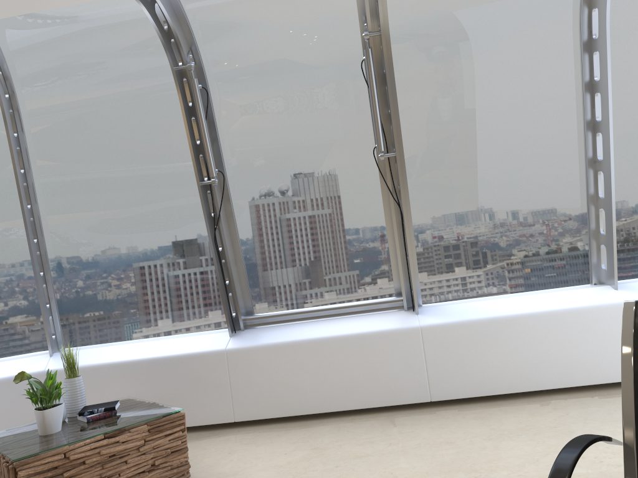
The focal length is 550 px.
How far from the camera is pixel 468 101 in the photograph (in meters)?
4.30

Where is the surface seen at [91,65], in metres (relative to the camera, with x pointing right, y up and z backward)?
(-1.78, 1.36, -4.33)

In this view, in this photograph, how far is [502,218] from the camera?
14.8ft

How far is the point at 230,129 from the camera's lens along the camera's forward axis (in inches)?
176

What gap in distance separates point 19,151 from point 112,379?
2032 millimetres

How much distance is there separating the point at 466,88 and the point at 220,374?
2.96 metres

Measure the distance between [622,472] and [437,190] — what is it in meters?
2.41

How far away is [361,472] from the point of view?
3125 millimetres

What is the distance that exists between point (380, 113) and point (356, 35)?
65 cm

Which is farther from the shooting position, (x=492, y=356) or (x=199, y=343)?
(x=199, y=343)

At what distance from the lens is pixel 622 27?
13.4 feet

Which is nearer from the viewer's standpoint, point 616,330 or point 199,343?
point 616,330

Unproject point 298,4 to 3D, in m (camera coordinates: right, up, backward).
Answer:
(-0.15, 1.71, -4.02)

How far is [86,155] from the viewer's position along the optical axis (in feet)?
15.1

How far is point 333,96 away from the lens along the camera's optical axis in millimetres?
4359

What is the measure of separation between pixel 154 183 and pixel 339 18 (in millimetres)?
2000

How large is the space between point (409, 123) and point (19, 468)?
3.43 m

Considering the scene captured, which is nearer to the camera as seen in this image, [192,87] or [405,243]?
[192,87]

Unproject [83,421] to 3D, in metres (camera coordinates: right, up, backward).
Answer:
(-1.47, -1.14, -3.44)

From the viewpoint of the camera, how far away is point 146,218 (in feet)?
15.5

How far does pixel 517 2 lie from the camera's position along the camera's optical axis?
4.05 metres
